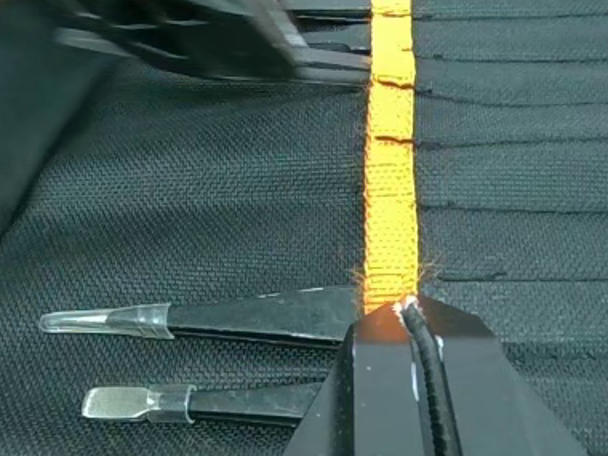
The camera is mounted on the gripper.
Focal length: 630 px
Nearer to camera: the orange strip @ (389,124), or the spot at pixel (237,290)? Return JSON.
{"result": "spot at pixel (237,290)"}
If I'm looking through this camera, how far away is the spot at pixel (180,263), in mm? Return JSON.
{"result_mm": 122}
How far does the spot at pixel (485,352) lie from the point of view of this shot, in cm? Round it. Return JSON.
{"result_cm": 7}
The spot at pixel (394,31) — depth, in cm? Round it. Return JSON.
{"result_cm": 16}
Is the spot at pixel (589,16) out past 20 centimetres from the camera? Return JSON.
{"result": false}
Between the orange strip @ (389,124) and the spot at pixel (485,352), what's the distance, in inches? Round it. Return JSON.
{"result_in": 3}
